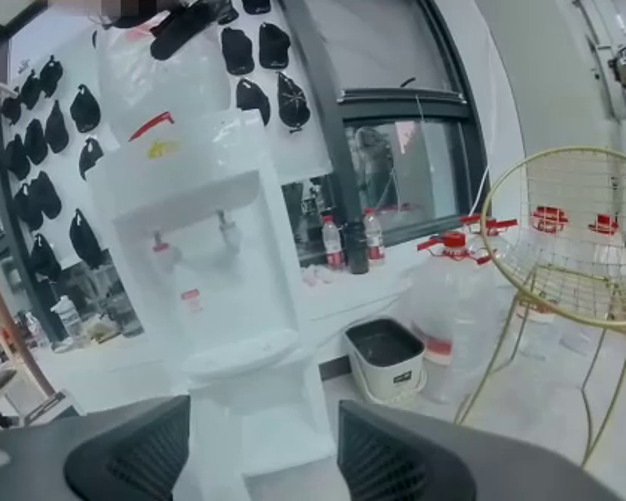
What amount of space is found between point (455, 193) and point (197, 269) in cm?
162.1

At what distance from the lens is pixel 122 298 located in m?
0.64

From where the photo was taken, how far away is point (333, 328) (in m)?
0.80

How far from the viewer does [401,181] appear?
4.177 ft

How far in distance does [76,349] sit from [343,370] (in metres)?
1.22

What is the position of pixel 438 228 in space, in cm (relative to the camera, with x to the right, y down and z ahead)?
(70.5, -13.4, 124.6)

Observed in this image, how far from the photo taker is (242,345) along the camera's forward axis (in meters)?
0.38

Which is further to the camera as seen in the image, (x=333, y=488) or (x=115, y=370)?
(x=115, y=370)

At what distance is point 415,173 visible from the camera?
1296 millimetres

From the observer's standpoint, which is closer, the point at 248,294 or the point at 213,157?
the point at 213,157

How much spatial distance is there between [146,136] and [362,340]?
0.85m

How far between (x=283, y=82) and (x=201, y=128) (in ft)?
2.78

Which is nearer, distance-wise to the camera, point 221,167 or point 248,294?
point 221,167

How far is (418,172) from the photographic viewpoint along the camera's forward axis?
130.2 cm

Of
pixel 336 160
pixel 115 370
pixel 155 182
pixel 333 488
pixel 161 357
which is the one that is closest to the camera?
pixel 155 182

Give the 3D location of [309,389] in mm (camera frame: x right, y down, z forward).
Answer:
(3, 329, 476)

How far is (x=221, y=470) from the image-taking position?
36.7 cm

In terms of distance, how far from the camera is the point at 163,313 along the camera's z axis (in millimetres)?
328

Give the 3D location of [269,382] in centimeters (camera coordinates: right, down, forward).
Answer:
(-12.2, 40.1, 60.0)

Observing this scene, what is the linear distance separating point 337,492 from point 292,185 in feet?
3.80

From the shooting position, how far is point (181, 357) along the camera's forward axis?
1.126 ft

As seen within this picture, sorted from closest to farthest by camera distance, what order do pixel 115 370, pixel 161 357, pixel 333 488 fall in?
pixel 161 357, pixel 333 488, pixel 115 370

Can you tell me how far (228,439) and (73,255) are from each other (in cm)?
115.6
